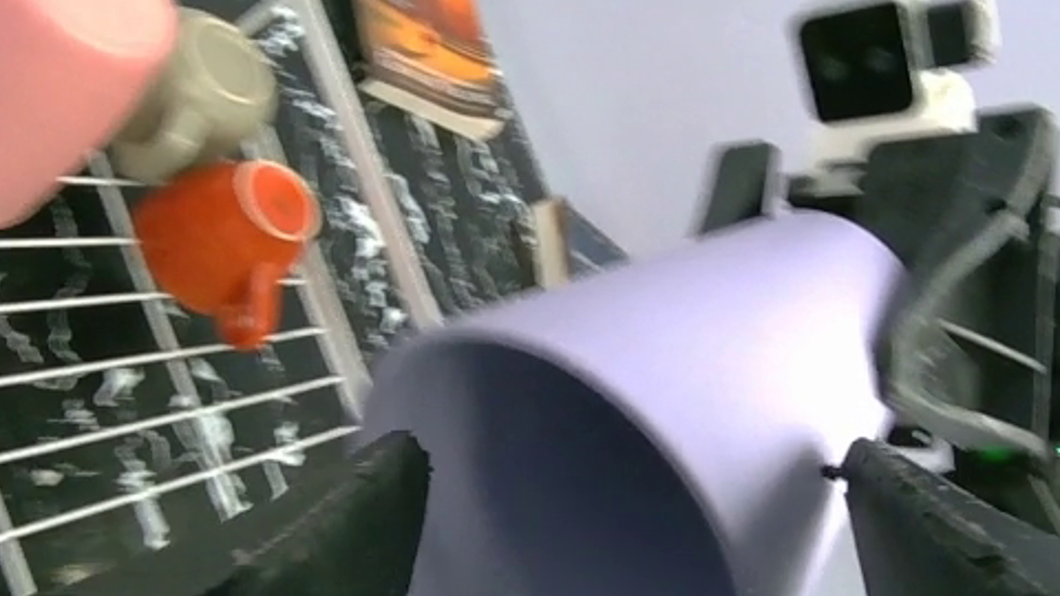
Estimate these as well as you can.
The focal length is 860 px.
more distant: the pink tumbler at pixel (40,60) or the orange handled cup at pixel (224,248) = orange handled cup
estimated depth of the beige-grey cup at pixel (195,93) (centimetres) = 35.4
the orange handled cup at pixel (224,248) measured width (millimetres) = 60
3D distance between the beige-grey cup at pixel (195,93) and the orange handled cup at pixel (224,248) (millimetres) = 65
